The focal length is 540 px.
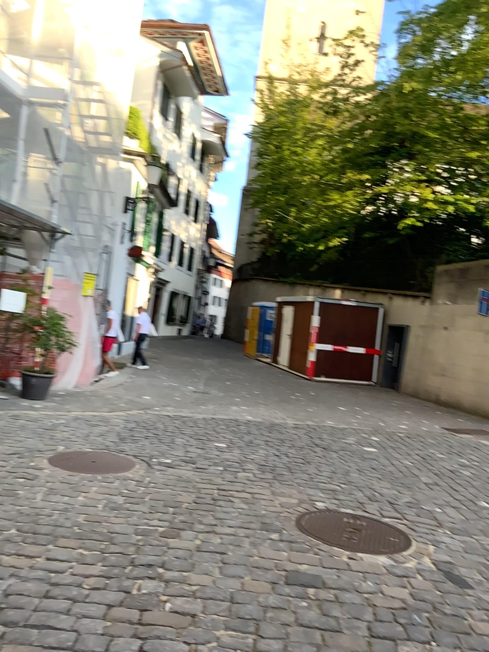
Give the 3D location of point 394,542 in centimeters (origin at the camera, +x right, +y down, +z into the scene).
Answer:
(95, 140, 340)

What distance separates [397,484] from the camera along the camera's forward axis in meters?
4.86

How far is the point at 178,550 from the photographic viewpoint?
119 inches

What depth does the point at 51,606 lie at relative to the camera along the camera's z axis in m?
2.36

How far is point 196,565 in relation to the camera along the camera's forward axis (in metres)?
2.86

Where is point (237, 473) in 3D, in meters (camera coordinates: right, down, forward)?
(-0.06, 1.32, 4.64)

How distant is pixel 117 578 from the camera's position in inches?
104

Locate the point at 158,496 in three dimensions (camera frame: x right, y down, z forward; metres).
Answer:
(-0.61, 1.27, 3.87)

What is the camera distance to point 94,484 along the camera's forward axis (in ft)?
13.1

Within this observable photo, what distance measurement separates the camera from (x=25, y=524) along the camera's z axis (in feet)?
10.4

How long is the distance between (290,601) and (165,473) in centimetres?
201

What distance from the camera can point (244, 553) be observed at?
3084 millimetres

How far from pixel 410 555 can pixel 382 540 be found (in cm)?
19

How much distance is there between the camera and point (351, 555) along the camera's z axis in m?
3.22
